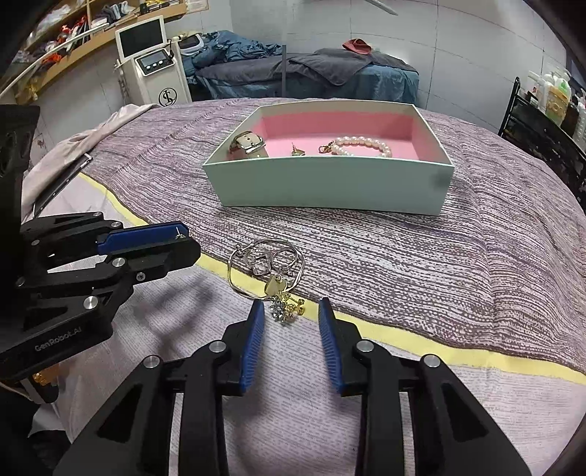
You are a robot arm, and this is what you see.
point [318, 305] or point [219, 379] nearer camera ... Point [219, 379].
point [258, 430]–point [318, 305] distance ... 3.1 in.
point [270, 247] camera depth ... 6.5 in.
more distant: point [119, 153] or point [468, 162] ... Point [119, 153].
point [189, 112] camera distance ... 17.4 in.
